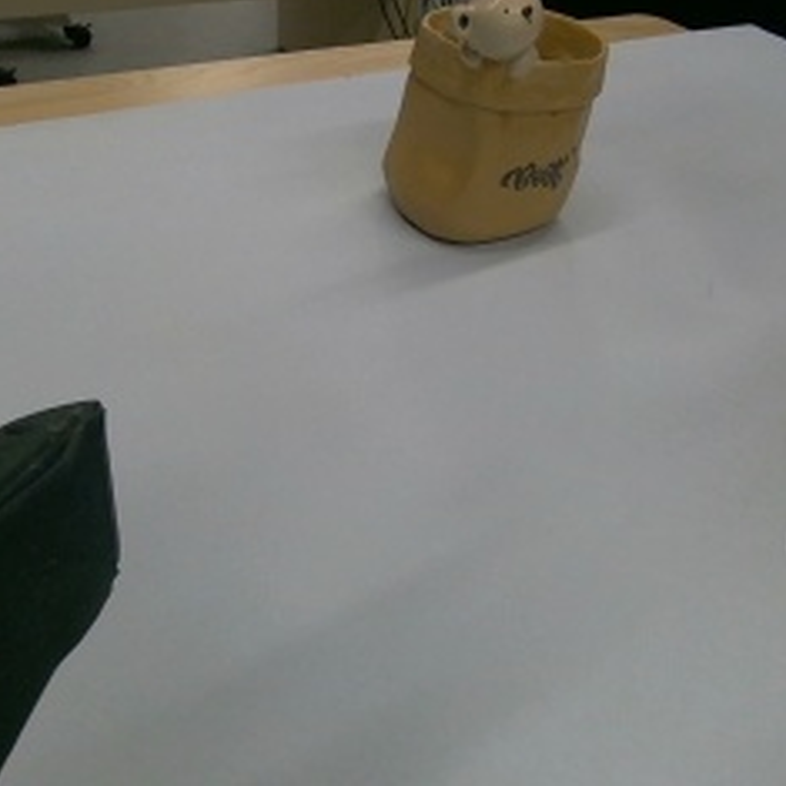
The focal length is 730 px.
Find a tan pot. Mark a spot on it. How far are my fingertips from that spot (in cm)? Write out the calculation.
Where the fingertips would meet: pixel (440, 432), depth ≈ 11.4 cm
Tan pot: pixel (489, 132), depth ≈ 27.8 cm
Ahead = object depth − fingertip depth = 27.8 − 11.4 = 16.4 cm
Right of the fingertips ≈ 3.3 cm
Down from the fingertips ≈ -10.4 cm
Distance = √(ahead² + right² + down²) = √(16.4² + 3.3² + (-10.4)²) = 19.7 cm
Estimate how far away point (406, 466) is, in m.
0.221
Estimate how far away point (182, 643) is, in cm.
17.3
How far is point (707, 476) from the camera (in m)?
0.230
